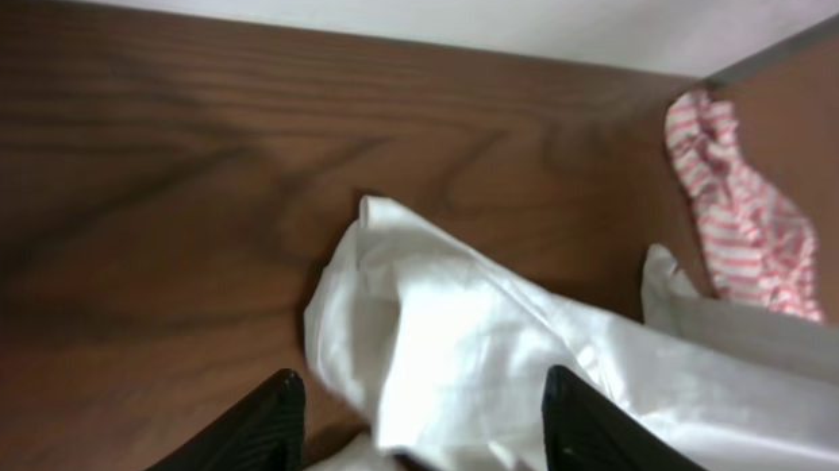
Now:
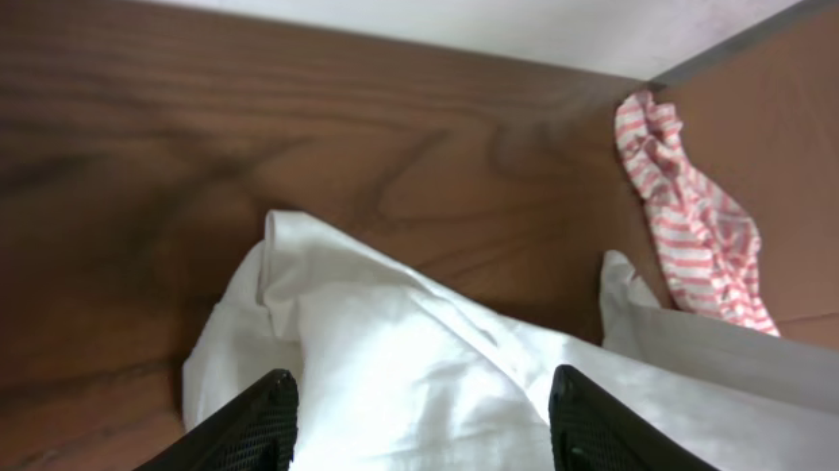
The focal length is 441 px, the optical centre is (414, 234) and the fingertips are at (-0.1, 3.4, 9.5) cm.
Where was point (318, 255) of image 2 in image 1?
[401, 233]
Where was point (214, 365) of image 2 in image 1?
[327, 312]
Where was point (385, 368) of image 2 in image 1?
[459, 320]
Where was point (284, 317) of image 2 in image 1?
[377, 280]
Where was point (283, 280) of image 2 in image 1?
[374, 251]
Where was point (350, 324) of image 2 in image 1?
[431, 284]
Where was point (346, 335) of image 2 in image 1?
[428, 292]
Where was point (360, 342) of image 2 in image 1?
[438, 298]
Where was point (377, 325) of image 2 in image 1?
[452, 287]
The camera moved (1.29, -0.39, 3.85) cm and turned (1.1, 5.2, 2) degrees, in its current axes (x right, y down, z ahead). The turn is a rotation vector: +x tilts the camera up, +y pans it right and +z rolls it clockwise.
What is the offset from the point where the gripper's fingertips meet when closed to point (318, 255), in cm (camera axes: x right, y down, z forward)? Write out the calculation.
Match in image 1: (401, 233)
Lens distortion: small
Corrected for the turn = (401, 233) rotated by (-1.1, -5.2, -2) degrees = (361, 243)
Shift in x = 361 − 318 = 43 px
Pixels from centre = 361 − 414 = -53 px
Depth = (focal length × move right − pixels from centre × move ahead) / shift = (441 × 1.29 − (-53) × 3.85) / 43 = (568.89 − (-204.05)) / 43 = 772.94 / 43 = 18.0 cm
Right of the camera = (x − centre x) × depth / focal length = (318 − 414) × 18.0 / 441 = -3.9 cm
Down from the camera = (y − centre y) × depth / focal length = (255 − 234) × 18.0 / 441 = 0.9 cm
From the fingertips = (right, down, depth) − fingertips = (-3.9, 0.9, 18.0) − (-0.1, 3.4, 9.5) = (-3.8, -2.5, 8.5) cm
Would closing now pinch that exact spot? no
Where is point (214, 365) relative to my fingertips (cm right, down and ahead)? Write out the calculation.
Match in image 1: (327, 312)
Lens distortion: small
Corrected for the turn = (327, 312) rotated by (-1.1, -5.2, -2) degrees = (287, 326)
Shift in x = 287 − 214 = 73 px
Pixels from centre = 287 − 414 = -127 px
Depth = (focal length × move right − pixels from centre × move ahead) / shift = (441 × 1.29 − (-127) × 3.85) / 73 = (568.89 − (-488.95)) / 73 = 1057.84 / 73 = 14.5 cm
Right of the camera = (x − centre x) × depth / focal length = (214 − 414) × 14.5 / 441 = -6.6 cm
Down from the camera = (y − centre y) × depth / focal length = (365 − 234) × 14.5 / 441 = 4.3 cm
From the fingertips = (right, down, depth) − fingertips = (-6.6, 4.3, 14.5) − (-0.1, 3.4, 9.5) = (-6.5, 0.9, 5.0) cm
Would closing now pinch that exact spot? no
